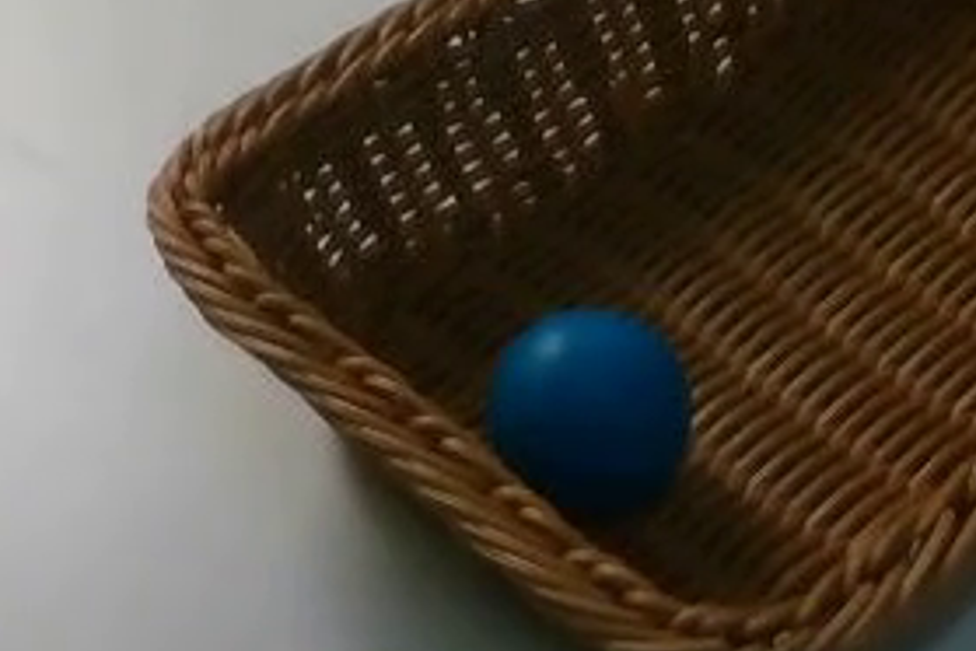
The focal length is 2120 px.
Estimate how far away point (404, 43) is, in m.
0.499
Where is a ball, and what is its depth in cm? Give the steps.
Location: (589, 404)
Edges: (487, 386), (690, 437)
Span in pixels = sqrt((690 - 487)**2 + (437 - 386)**2) = 209 px
Physical span ~ 4.5 cm
Depth = focal length * physical span / span in pixels = 2120 * 4.5 / 209 = 45.6 cm
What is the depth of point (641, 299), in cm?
52.1
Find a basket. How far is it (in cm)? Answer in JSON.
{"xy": [414, 33], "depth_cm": 50.1}
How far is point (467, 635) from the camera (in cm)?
46.7
